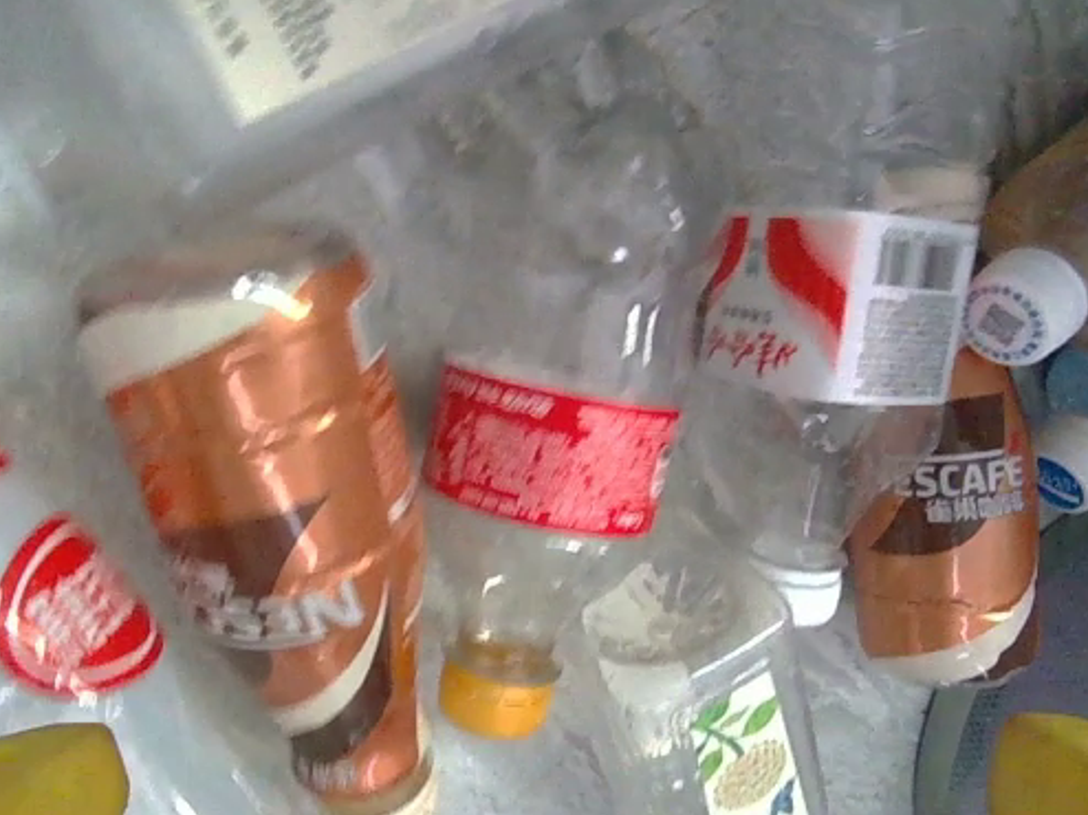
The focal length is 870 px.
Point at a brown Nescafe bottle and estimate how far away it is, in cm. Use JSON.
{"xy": [232, 351], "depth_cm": 15.6}
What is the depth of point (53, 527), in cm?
17.5
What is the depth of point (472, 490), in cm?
19.8
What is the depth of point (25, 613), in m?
0.163
